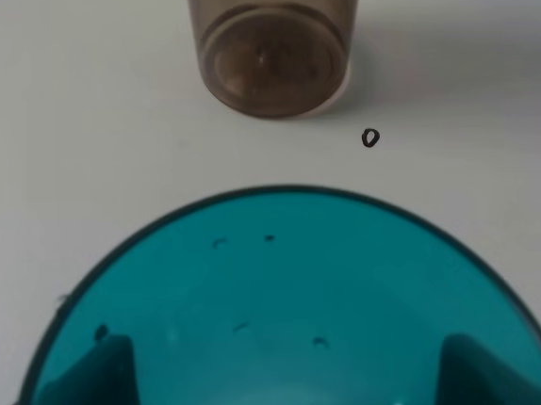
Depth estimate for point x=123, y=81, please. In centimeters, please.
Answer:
Its depth is about 25.1 centimeters.
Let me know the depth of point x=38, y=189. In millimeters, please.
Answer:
Maybe 220 millimeters.
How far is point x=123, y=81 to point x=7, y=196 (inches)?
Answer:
Roughly 2.8 inches.
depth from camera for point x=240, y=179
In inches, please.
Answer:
8.8 inches or so.
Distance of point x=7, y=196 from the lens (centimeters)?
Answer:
Roughly 21.9 centimeters.
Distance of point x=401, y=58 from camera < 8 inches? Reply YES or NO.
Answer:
NO
